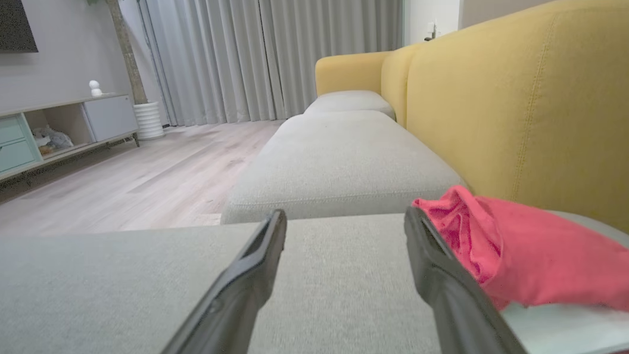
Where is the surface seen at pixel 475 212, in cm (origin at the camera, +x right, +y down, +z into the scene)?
(11.5, 2.5, 20.0)

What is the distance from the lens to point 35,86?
7.699ft

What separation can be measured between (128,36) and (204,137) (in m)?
1.307

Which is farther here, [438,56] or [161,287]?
[438,56]

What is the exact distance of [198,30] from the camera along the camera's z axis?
11.766 ft

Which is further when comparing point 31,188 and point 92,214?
point 31,188

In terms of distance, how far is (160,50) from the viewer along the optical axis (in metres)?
3.710

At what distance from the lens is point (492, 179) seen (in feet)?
1.867

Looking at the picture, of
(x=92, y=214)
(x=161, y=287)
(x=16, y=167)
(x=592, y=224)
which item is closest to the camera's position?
(x=161, y=287)

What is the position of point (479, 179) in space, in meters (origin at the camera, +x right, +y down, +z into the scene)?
(0.364, 0.005, 0.617)

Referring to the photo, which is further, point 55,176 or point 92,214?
point 55,176

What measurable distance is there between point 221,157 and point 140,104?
1422 millimetres

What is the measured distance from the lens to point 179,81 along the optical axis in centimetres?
380.8

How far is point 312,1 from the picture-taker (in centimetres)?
333.7

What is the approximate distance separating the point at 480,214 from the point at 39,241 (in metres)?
0.628

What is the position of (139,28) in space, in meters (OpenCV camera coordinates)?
(-1.980, -1.687, 3.556)

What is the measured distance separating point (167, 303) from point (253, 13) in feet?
12.332

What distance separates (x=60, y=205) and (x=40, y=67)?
55.88 inches

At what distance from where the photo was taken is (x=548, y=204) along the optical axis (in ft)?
1.626

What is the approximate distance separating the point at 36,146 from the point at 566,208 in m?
2.724

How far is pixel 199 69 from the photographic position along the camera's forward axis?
3.732 m

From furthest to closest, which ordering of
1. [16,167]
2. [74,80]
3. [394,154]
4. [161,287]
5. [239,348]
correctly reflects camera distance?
[74,80], [16,167], [394,154], [161,287], [239,348]

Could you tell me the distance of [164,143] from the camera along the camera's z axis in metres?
3.049
